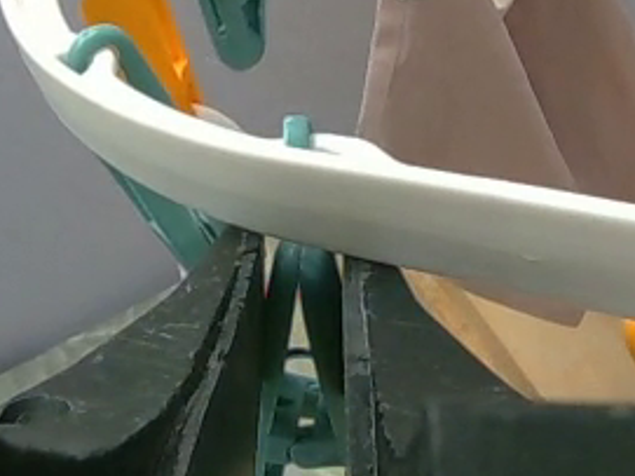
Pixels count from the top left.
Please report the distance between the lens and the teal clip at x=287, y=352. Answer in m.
0.140 metres.
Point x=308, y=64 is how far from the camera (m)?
0.756 metres.
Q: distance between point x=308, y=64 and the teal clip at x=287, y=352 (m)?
0.636 metres.
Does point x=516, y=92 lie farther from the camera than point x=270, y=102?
No.
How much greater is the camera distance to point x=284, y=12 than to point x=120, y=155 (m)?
0.578 metres.
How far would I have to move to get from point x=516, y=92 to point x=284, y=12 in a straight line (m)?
0.466 metres.
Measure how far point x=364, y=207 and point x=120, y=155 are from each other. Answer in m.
0.043 metres.
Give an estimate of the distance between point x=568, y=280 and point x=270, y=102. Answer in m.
0.665 metres.
